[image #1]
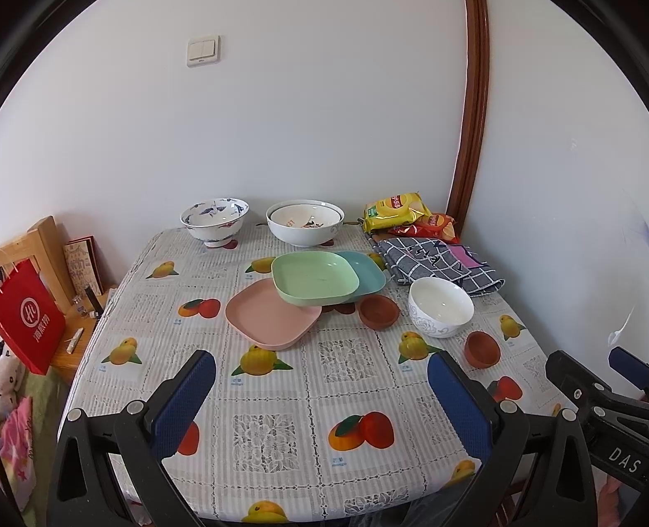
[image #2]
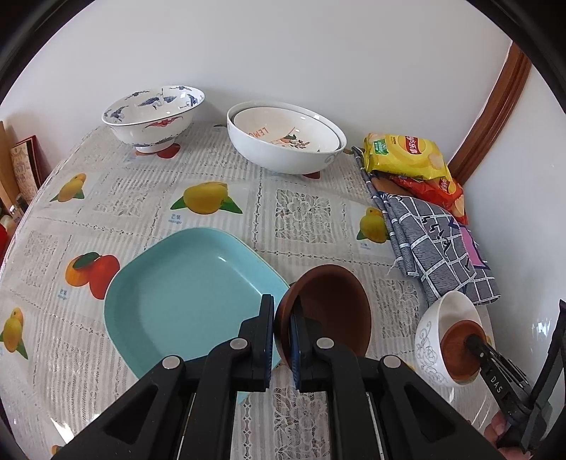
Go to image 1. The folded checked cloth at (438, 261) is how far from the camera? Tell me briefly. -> 55.3 cm from the camera.
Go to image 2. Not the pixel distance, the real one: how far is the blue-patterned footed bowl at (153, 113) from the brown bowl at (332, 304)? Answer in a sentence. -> It's about 44.6 cm.
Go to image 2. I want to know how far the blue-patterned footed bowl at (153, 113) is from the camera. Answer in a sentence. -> I'd say 31.3 cm.
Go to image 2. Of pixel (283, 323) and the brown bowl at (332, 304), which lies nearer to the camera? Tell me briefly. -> Pixel (283, 323).
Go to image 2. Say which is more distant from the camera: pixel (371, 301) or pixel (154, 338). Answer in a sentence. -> Pixel (371, 301) is further away.
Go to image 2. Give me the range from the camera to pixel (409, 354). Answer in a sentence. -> That's 20.8 cm.
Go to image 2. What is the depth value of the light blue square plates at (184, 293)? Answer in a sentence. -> The light blue square plates at (184, 293) sit about 18.2 cm away.
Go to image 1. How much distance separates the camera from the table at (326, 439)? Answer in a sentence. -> It's roughly 25.3 cm from the lens.
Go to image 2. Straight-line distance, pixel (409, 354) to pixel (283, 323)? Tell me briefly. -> Looks like 21.6 cm.
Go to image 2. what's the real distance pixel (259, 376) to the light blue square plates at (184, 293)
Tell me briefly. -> About 14.3 cm.
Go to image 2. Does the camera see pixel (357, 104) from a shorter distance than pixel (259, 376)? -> no
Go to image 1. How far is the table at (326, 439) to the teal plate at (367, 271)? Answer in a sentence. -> It comes to 34.5 cm.
